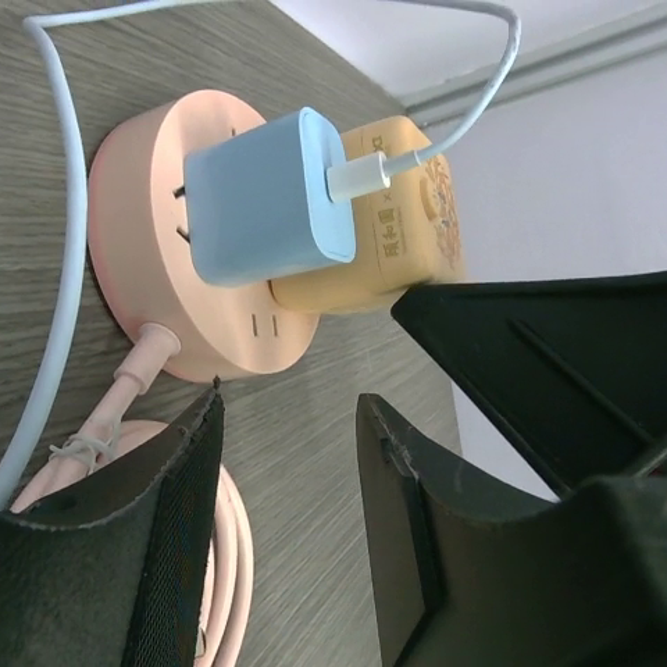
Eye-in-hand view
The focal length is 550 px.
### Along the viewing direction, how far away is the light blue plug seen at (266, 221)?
about 149 mm

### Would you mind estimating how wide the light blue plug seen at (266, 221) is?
about 42 mm

